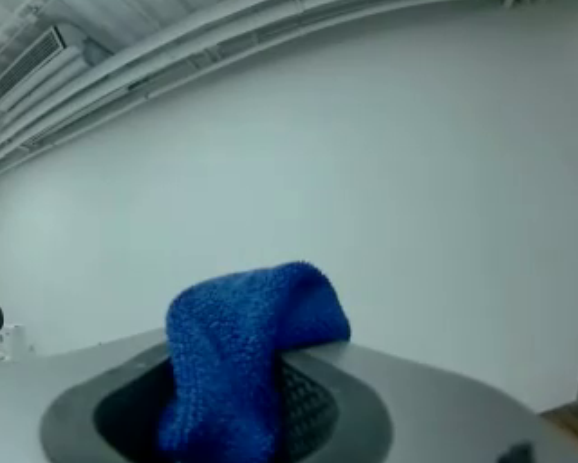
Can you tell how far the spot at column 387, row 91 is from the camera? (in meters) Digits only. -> 1.34
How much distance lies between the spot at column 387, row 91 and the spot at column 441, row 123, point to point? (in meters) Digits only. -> 0.32
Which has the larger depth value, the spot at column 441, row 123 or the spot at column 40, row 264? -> spot at column 40, row 264
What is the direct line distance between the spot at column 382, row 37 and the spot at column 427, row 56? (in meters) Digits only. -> 0.28
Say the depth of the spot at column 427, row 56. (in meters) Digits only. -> 1.29
